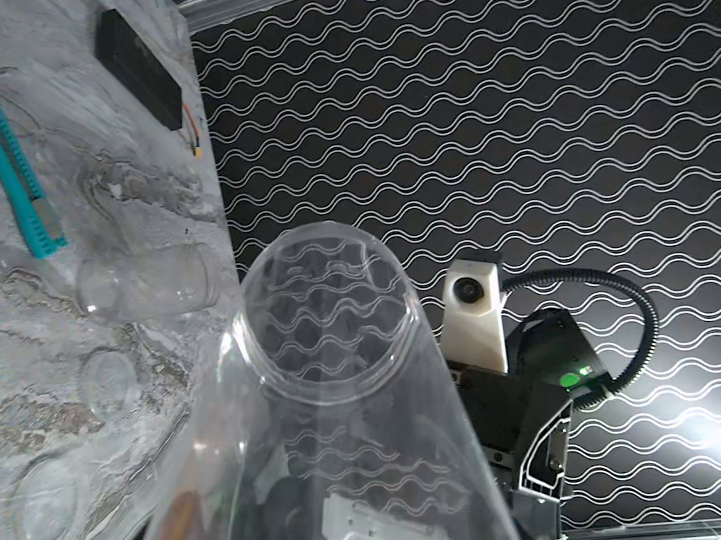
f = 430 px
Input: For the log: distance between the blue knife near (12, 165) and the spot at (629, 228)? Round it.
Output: about 33 in
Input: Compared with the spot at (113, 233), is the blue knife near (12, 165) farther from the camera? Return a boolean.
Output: false
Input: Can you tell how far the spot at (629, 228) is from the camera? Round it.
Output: about 29 in
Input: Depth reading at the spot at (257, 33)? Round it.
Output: about 31 in
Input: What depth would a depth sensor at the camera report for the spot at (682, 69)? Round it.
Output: about 28 in
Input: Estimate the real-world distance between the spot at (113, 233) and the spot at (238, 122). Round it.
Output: about 16 in
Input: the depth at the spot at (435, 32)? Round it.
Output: about 30 in
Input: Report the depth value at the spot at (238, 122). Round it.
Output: about 32 in
